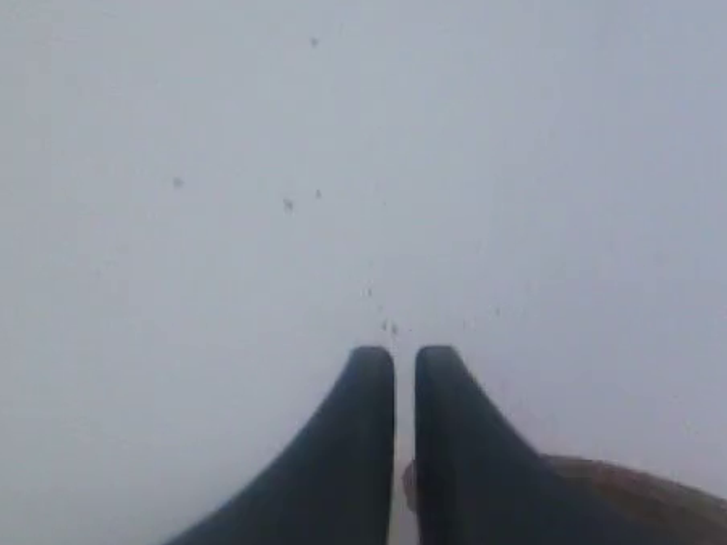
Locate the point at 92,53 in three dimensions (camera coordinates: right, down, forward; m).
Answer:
(-0.237, -0.192, 0.701)

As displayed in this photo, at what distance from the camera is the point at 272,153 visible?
27.71 inches

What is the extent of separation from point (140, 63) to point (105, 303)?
21.1 cm

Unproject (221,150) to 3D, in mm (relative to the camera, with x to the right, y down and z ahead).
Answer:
(-126, -108, 703)

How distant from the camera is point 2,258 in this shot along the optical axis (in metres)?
0.695

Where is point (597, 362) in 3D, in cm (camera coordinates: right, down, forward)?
(21.2, 8.1, 71.4)

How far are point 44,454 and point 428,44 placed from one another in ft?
1.587

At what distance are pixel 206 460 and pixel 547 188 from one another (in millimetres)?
383

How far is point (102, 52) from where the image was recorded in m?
0.701

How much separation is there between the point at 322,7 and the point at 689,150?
0.361 meters

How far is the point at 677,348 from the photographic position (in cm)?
71.6

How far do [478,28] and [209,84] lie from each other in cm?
24.8

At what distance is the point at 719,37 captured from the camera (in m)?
0.707

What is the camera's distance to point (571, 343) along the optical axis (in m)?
0.712

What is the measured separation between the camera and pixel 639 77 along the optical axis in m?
0.708

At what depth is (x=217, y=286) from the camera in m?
0.698

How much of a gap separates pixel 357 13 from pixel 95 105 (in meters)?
0.245

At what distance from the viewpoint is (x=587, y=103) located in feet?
2.324
